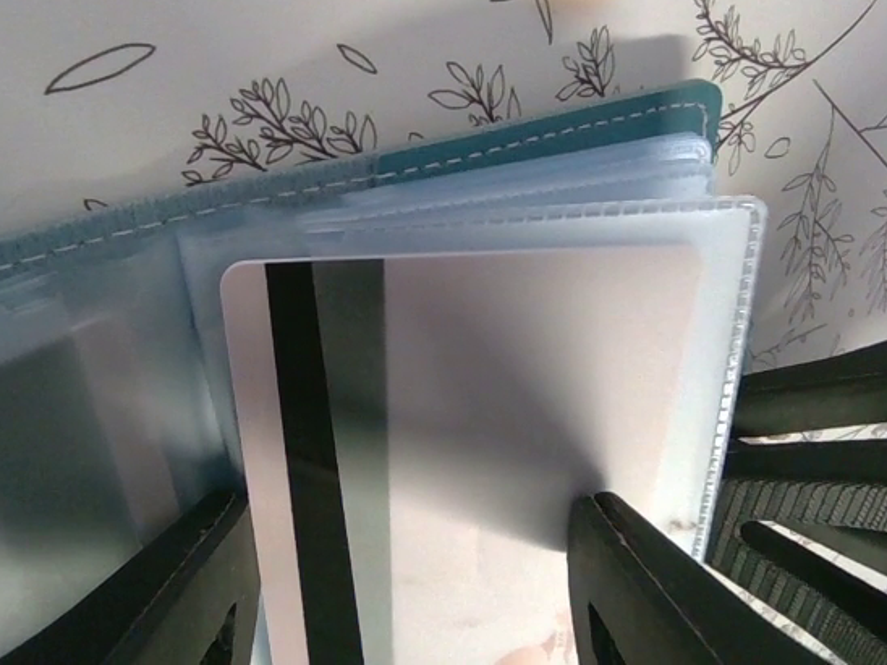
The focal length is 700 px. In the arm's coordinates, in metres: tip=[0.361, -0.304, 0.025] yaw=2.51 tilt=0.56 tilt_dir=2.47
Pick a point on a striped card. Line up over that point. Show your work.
Striped card: pixel (460, 423)
Going straight down, the gripper lands at: (418, 527)
Error right in the image: about 0.005 m
Error up in the image: about 0.017 m
Image right, in the arm's axes = (cos(yaw), sin(yaw)) = (cos(2.51), sin(2.51)) = (-0.807, 0.590)
Image up, in the arm's axes = (-sin(yaw), cos(yaw)) = (-0.590, -0.807)
Move = error right * image right + error up * image up = 0.005 * (-0.807, 0.590) + 0.017 * (-0.590, -0.807) = (-0.014, -0.011) m
New position = tip + move = (0.361, -0.304) + (-0.014, -0.011) = (0.347, -0.315) m
Distance to move = sqrt((-0.014)^2 + (-0.011)^2) = 0.018 m
Lined up already (within 0.02 m)? 0.018 < 0.02, so yes
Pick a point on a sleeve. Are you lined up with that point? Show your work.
Sleeve: pixel (727, 309)
Going straight down, the gripper lands at: (418, 527)
Error right in the image: about 0.037 m
Error up in the image: about 0.029 m
Image right, in the arm's axes = (cos(yaw), sin(yaw)) = (cos(2.51), sin(2.51)) = (-0.807, 0.590)
Image up, in the arm's axes = (-sin(yaw), cos(yaw)) = (-0.590, -0.807)
Move = error right * image right + error up * image up = 0.037 * (-0.807, 0.590) + 0.029 * (-0.590, -0.807) = (-0.047, -0.002) m
New position = tip + move = (0.361, -0.304) + (-0.047, -0.002) = (0.314, -0.306) m
Distance to move = sqrt((-0.047)^2 + (-0.002)^2) = 0.047 m
Lined up (within 0.02 m)? 0.047 >= 0.02, so no
